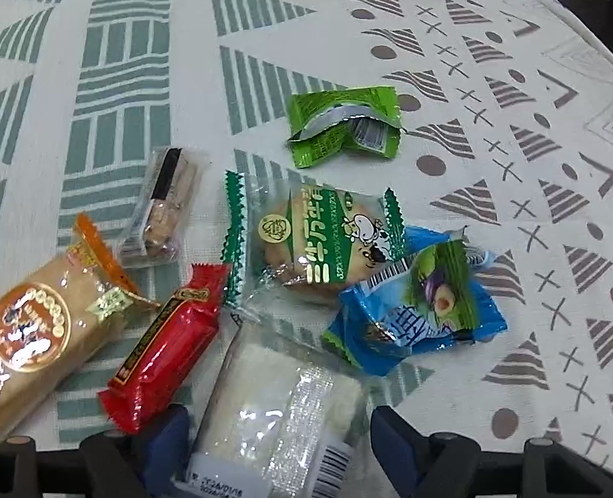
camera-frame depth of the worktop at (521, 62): Close to 31.6 cm.
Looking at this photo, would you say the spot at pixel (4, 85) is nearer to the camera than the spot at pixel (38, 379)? no
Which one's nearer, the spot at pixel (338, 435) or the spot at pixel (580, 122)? The nearer one is the spot at pixel (338, 435).
